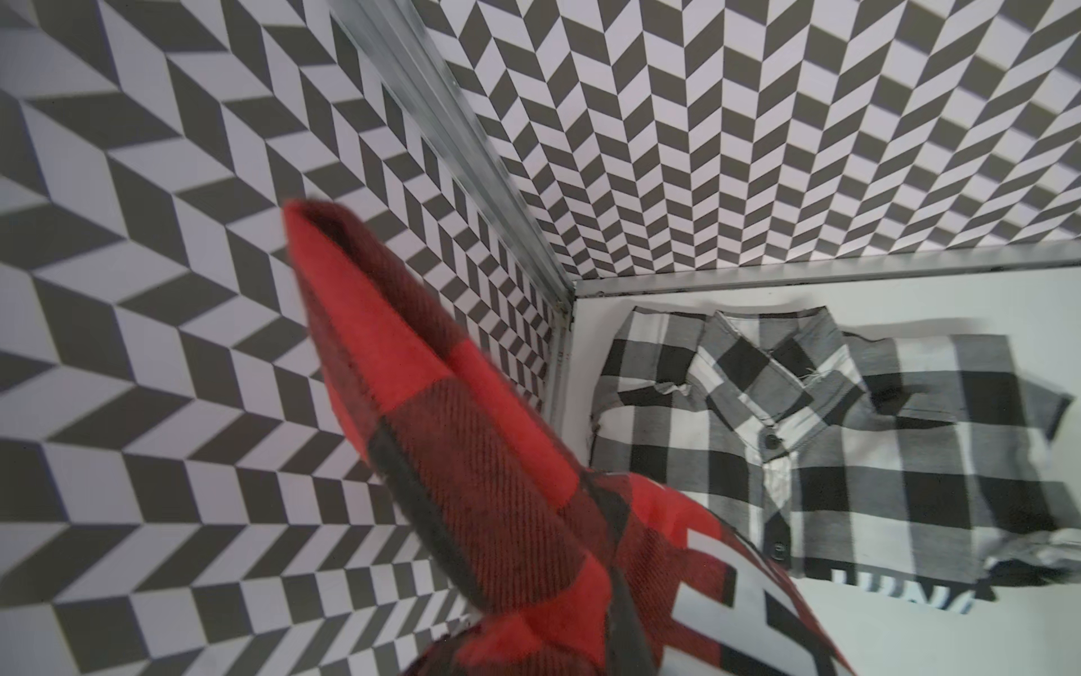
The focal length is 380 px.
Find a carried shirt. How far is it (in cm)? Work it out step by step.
Pixel: (869, 454)
Endpoints: (822, 578), (861, 336)
Size in the image = sqrt((861 - 822)**2 + (578 - 336)**2) = 245 px
Physical size ~ 20.2 cm
Depth = focal length * physical size / size in the image = 380 * 20.2 / 245 = 31.3 cm
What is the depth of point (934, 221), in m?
0.342
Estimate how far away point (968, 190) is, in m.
0.310
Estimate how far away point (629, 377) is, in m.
0.391
